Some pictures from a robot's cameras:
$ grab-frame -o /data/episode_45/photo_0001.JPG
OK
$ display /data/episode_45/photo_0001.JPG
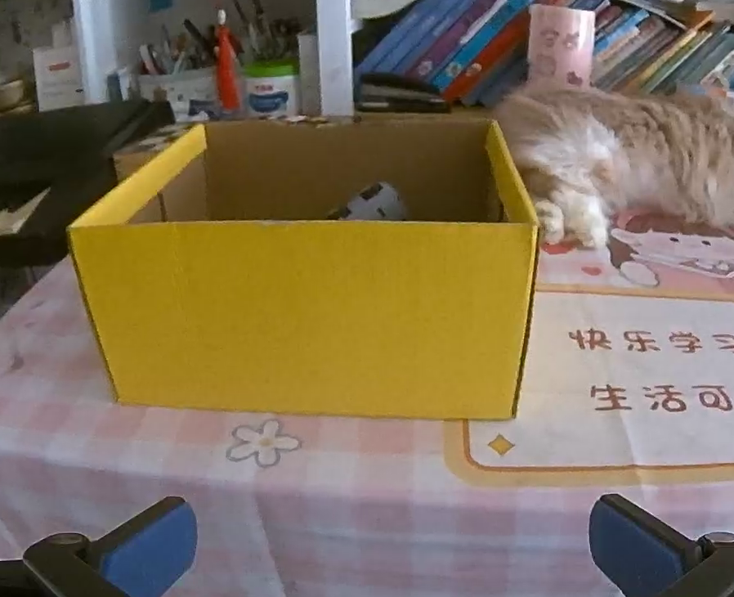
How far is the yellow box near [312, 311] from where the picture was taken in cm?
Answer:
29.8cm
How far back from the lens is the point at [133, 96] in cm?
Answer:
95.3cm
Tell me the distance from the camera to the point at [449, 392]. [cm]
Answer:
31.7cm
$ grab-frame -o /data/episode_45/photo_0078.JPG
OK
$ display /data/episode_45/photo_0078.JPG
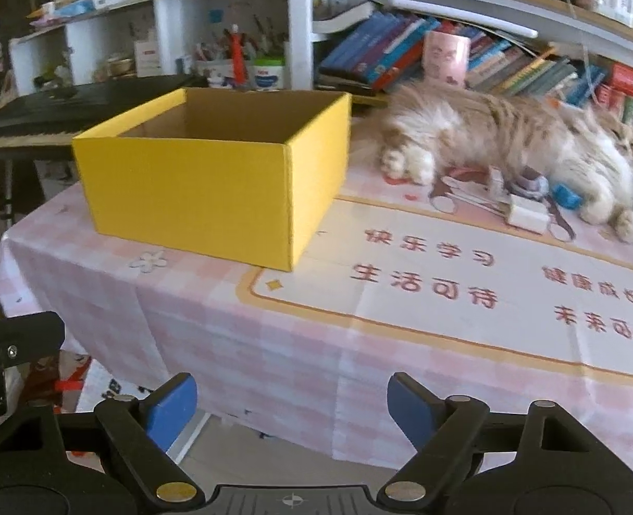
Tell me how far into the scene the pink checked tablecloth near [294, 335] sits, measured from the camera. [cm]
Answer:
28.8cm
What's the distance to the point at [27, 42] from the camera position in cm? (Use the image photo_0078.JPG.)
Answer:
100.2cm
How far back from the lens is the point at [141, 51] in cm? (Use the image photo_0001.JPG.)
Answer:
89.2cm
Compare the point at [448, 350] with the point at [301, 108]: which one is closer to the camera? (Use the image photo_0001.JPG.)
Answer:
the point at [448, 350]
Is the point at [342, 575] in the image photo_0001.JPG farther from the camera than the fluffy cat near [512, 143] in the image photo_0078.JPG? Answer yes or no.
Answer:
no
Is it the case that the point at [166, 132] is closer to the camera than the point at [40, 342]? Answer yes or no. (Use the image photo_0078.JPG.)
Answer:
no
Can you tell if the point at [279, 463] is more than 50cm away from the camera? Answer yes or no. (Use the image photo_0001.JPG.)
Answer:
no
